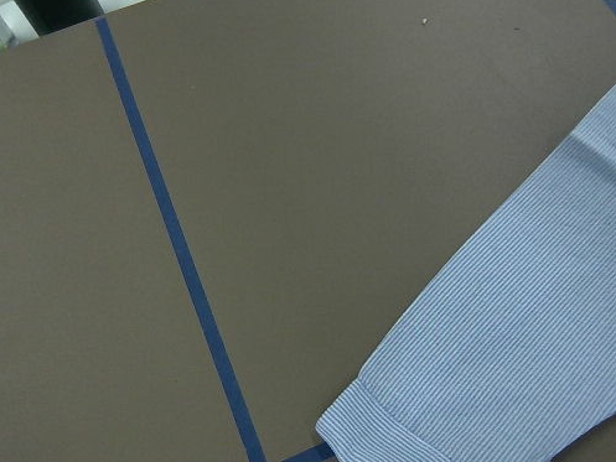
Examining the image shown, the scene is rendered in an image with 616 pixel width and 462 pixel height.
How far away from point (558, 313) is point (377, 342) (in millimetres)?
124

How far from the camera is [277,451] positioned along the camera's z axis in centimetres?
36.2

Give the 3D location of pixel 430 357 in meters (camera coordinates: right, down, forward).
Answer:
(0.081, 0.084, 0.379)

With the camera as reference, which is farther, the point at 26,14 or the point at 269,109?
the point at 26,14

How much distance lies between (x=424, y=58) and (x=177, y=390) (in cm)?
31.8

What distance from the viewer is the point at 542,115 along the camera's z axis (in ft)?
1.460

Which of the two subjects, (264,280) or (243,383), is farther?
(264,280)

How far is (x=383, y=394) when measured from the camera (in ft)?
1.217

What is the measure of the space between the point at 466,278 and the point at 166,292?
21.0 centimetres

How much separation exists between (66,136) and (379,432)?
32.7 centimetres

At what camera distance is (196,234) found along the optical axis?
0.423 meters

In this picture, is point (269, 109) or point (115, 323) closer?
point (115, 323)

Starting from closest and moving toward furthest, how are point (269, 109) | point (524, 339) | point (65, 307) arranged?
point (524, 339), point (65, 307), point (269, 109)

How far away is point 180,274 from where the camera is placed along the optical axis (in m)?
0.412

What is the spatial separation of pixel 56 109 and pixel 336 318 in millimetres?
284

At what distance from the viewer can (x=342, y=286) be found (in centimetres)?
40.2

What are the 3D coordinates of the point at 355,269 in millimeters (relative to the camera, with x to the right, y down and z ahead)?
(33, 27, 406)

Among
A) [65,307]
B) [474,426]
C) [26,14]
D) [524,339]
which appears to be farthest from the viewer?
[26,14]

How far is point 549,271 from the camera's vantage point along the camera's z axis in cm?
39.6

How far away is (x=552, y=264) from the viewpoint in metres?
0.399

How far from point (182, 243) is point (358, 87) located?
18.6 centimetres

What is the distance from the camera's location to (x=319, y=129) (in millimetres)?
451

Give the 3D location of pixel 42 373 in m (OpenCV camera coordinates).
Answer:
(-0.179, 0.096, 0.389)
